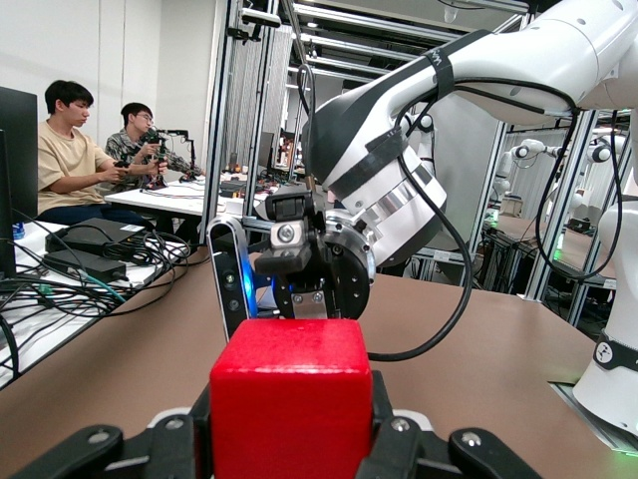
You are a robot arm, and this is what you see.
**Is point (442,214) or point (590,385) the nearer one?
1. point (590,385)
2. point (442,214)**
2.

